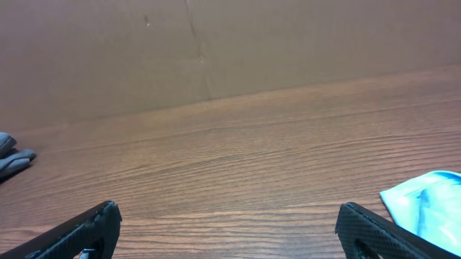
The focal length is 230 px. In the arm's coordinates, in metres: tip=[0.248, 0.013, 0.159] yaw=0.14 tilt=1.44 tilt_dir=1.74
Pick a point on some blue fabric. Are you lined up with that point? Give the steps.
Blue fabric: pixel (423, 201)
Where the gripper would land, going straight down: below the picture
Error right in the picture: about 0.187 m
Error up in the picture: about 0.113 m
Picture right, in the arm's axes = (cos(yaw), sin(yaw)) = (cos(0.14), sin(0.14)) = (0.990, 0.140)
Picture up, in the arm's axes = (-sin(yaw), cos(yaw)) = (-0.140, 0.990)
Move = error right * picture right + error up * picture up = 0.187 * (0.990, 0.140) + 0.113 * (-0.140, 0.990) = (0.169, 0.138) m
Goal = tip + move = (0.248, 0.013) + (0.169, 0.138) = (0.417, 0.151) m
Distance to move = sqrt(0.169^2 + 0.138^2) = 0.218 m
Lined up (within 0.02 m)? 0.218 >= 0.02, so no
